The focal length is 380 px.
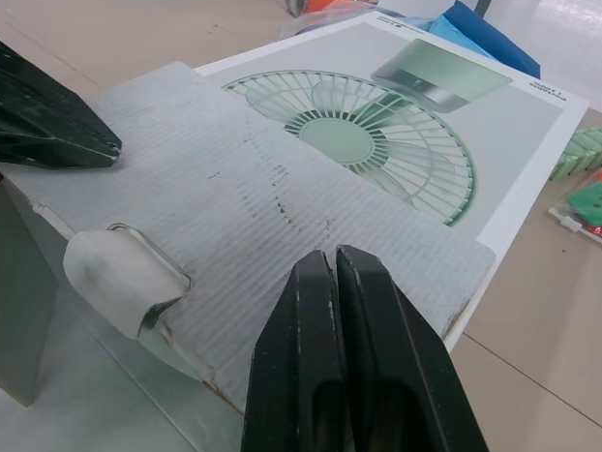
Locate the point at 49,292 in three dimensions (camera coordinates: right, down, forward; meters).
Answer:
(-0.116, 0.031, 0.173)

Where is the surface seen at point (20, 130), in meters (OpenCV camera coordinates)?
(-0.078, -0.027, 0.104)

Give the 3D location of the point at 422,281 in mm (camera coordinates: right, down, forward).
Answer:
(35, 16, 109)

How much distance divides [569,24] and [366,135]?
49.1 centimetres

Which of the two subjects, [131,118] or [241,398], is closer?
[241,398]

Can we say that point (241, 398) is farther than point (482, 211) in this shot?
No

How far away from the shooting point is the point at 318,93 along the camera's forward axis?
0.583 ft

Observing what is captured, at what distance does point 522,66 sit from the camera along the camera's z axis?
330mm

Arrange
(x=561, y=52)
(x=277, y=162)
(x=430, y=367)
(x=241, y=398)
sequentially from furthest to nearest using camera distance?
1. (x=561, y=52)
2. (x=277, y=162)
3. (x=241, y=398)
4. (x=430, y=367)

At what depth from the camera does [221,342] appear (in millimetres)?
92

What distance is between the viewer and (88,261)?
9.6 centimetres

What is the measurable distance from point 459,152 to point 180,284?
0.12m

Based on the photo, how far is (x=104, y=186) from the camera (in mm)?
118

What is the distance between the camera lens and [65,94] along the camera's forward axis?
11.5 centimetres

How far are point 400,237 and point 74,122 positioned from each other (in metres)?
0.10

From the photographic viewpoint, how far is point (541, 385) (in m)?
0.18

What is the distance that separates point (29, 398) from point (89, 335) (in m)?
0.03

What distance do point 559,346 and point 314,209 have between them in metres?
0.16

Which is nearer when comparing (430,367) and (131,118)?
(430,367)

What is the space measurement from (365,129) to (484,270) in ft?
0.26

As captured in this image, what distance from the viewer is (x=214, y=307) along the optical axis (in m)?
0.10

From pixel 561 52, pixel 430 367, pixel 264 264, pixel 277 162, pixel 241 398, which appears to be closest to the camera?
pixel 430 367

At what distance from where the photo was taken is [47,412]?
0.15 m
